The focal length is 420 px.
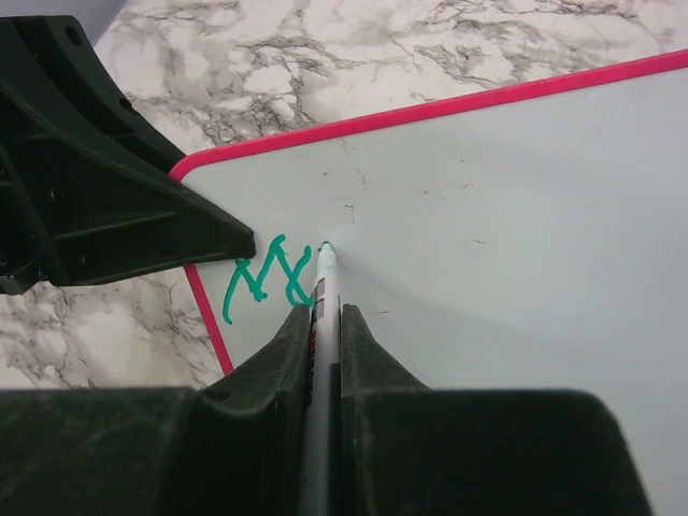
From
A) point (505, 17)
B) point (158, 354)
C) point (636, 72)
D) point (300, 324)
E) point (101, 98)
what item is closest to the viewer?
point (300, 324)

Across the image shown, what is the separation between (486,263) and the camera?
18.3cm

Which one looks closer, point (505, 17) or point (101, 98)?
point (101, 98)

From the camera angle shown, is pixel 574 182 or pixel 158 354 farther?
pixel 158 354

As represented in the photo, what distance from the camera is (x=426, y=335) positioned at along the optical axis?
0.656 ft

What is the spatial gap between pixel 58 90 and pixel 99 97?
0.74 inches

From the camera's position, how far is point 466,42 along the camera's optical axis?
416mm

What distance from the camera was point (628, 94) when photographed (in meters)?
0.15

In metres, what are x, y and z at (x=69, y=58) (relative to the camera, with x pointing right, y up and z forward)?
(-0.112, 0.081, 0.168)

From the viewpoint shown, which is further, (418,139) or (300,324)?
(418,139)

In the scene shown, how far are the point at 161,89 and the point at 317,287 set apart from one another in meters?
0.44

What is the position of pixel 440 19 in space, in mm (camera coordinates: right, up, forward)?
(96, 248, 431)

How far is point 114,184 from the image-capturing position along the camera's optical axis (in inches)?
6.63

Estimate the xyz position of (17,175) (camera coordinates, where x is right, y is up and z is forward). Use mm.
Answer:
(-121, 31, 153)

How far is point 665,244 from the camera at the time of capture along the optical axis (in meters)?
0.17

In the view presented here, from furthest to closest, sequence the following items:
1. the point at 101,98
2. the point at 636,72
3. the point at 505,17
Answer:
the point at 505,17 → the point at 101,98 → the point at 636,72

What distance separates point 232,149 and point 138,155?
45mm

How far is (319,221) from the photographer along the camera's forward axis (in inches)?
7.23

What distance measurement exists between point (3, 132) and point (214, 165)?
0.07m

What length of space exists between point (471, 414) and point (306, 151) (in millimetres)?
151

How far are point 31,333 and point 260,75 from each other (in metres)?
0.36

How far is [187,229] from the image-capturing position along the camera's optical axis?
0.18 metres

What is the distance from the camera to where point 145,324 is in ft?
1.29
